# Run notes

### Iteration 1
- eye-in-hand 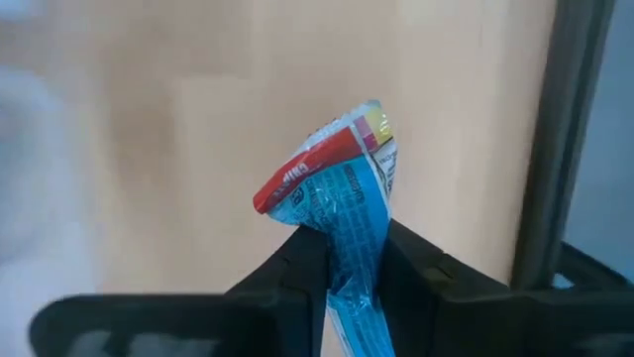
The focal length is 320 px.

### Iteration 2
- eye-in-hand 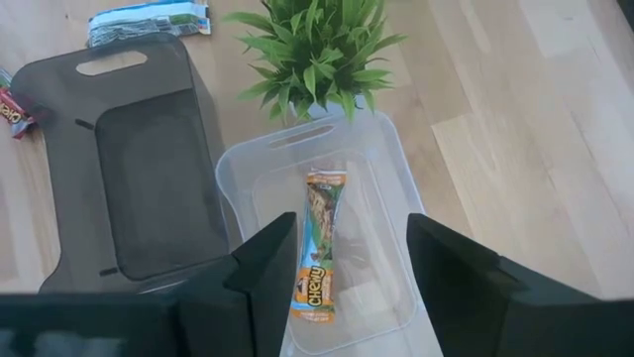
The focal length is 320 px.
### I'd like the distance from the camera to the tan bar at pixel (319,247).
272 millimeters

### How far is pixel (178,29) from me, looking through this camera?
331 millimeters

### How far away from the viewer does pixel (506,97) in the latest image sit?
325 millimeters

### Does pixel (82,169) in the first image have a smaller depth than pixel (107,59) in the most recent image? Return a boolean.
true

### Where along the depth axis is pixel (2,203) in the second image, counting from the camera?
301 millimeters

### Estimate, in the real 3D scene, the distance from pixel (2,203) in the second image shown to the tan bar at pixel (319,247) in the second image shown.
305 millimeters

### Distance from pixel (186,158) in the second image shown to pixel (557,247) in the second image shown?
363 millimeters

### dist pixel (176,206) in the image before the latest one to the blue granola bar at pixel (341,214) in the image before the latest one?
165 millimeters

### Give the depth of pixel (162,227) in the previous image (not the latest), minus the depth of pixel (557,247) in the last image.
-82 millimeters

